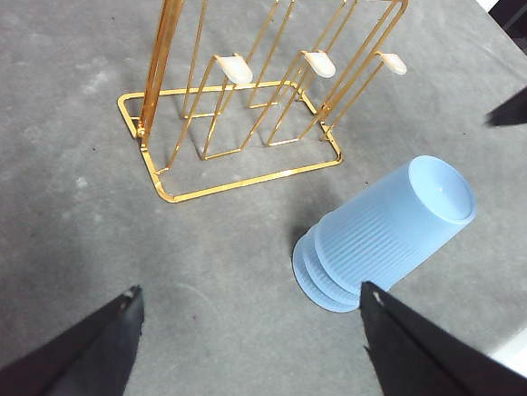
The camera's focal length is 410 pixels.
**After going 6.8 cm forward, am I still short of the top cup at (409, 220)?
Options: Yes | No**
Yes

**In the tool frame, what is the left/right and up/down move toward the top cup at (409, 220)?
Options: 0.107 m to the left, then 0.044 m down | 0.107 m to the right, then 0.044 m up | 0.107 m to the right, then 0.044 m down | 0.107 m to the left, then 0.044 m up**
0.107 m to the right, then 0.044 m down

